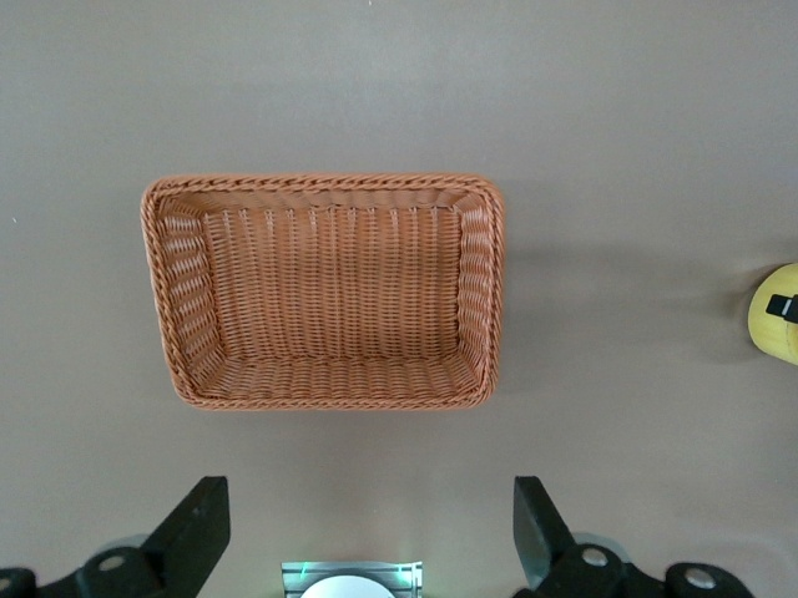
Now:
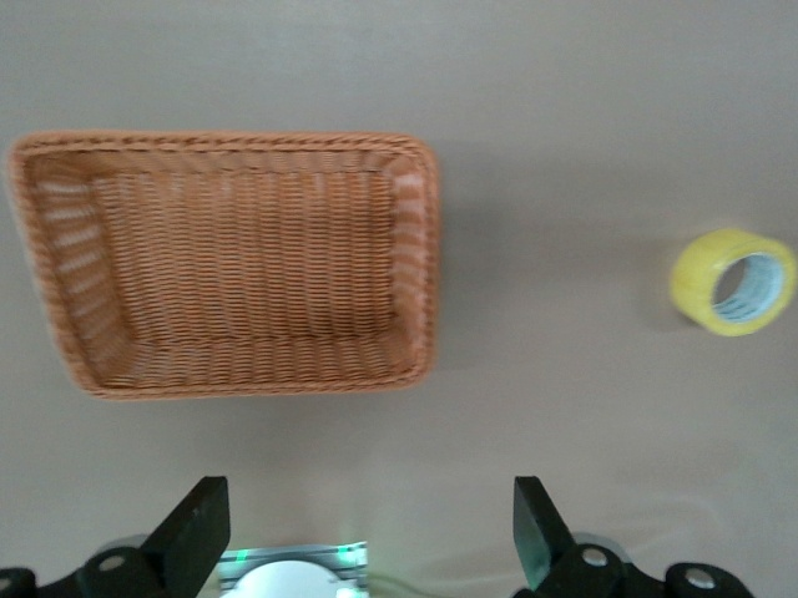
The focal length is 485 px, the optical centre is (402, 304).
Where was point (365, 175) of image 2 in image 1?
[437, 210]
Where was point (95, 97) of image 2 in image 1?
[210, 147]
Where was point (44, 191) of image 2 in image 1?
[165, 225]
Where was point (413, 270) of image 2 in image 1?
[479, 297]
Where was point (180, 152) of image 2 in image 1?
[279, 191]
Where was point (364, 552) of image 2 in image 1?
[421, 573]
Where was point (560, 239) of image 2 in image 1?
[620, 271]
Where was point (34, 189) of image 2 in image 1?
[158, 224]
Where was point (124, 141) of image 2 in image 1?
[235, 182]
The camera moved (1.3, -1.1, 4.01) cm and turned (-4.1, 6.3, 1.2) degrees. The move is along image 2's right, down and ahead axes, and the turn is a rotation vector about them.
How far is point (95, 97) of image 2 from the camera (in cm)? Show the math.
In image 1: (210, 147)
Lens distortion: small
Corrected for the turn = (210, 147) rotated by (4.1, -6.3, -1.2) degrees = (135, 103)
Shift in x = 135 − 95 = 40 px
Pixels from centre = 135 − 402 = -267 px
Depth = (focal length × move right − pixels from centre × move ahead) / shift = (485 × 1.3 − (-267) × 4.01) / 40 = (630.5 − (-1070.67)) / 40 = 1701.17 / 40 = 42.5 cm
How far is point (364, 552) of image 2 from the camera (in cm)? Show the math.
In image 1: (421, 573)
Lens distortion: small
Corrected for the turn = (421, 573) rotated by (4.1, -6.3, -1.2) degrees = (373, 530)
Shift in y = 530 − 552 = -22 px
Pixels from centre = 530 − 304 = 226 px
Depth = (focal length × move down − pixels from centre × move ahead) / shift = (485 × (-1.1) − 226 × 4.01) / (-22) = (-533.5 − 906.26) / (-22) = -1439.76 / (-22) = 65.4 cm
